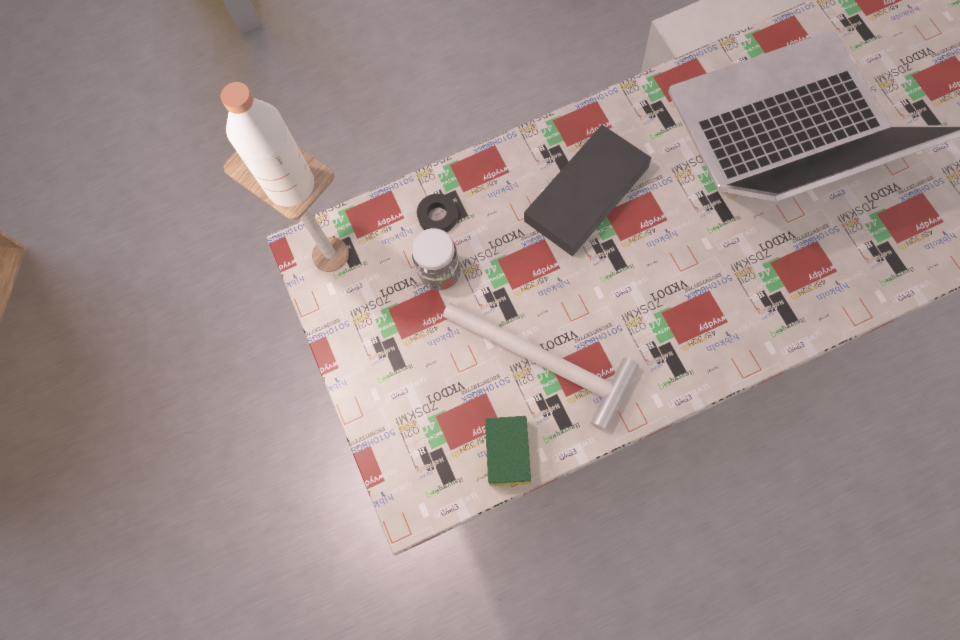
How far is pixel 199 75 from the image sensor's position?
7.619 feet

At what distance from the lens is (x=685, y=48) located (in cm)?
194.5

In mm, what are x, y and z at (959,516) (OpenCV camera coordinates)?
(1091, 447, 1810)

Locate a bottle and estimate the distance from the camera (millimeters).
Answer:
[266, 146], 869 millimeters

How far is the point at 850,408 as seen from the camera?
1.901 meters

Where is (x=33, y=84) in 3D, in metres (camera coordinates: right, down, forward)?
(-1.319, -0.696, 2.351)

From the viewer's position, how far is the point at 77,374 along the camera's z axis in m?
2.056

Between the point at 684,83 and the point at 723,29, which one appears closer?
the point at 684,83

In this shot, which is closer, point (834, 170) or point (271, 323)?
point (834, 170)

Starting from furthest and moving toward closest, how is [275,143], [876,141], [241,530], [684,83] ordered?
1. [241,530]
2. [684,83]
3. [876,141]
4. [275,143]

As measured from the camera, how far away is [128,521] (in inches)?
75.93

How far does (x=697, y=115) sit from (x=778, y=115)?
129 mm

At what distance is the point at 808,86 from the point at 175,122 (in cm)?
172.3

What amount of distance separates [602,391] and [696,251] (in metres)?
0.277

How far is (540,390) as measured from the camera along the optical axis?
118.8 centimetres

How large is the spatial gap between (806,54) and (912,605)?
122.9 centimetres

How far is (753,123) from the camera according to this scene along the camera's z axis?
1290 mm

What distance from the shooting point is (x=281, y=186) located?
94.8 centimetres

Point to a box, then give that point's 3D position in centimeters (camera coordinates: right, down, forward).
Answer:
[587, 189], at (16.9, -20.5, 124.8)
